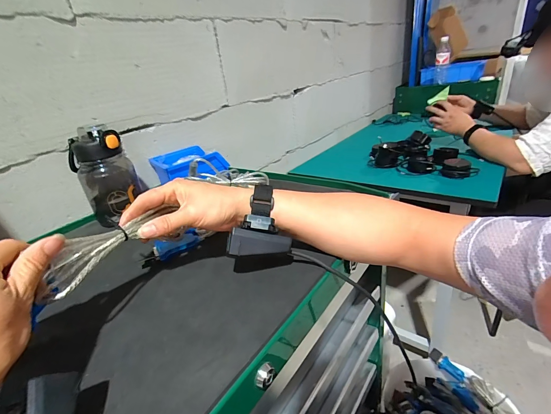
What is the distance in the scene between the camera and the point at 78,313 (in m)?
0.339

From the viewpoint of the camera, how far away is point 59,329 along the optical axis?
0.317 metres

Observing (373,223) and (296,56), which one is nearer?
(373,223)

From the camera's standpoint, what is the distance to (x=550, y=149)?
2.537ft

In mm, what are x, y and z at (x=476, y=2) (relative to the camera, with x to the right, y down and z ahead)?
(1226, -1251, 1792)

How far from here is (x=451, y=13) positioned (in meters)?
1.797

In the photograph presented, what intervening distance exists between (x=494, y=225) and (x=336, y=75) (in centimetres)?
118.6

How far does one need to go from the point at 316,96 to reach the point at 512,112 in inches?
30.46

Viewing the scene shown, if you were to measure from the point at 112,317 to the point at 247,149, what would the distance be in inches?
24.85

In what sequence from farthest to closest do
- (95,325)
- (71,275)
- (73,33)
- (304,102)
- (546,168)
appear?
(304,102)
(546,168)
(73,33)
(95,325)
(71,275)

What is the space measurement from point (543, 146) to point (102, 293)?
1043 mm

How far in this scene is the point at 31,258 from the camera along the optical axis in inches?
9.15

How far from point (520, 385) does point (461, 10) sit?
202.1 centimetres

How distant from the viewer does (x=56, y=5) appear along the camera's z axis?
48.4cm

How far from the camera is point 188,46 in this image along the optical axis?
0.685m

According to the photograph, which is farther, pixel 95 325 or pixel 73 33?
pixel 73 33

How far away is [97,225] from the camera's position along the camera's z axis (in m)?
0.542

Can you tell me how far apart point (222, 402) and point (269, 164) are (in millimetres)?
798

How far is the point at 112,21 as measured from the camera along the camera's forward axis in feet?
1.819

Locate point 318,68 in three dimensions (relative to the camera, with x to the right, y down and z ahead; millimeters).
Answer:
(175, -565, 1200)

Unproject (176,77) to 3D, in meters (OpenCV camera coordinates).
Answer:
(-0.228, -0.298, 0.674)

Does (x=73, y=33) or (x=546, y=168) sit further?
(x=546, y=168)

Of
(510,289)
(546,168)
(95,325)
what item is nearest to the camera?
(510,289)
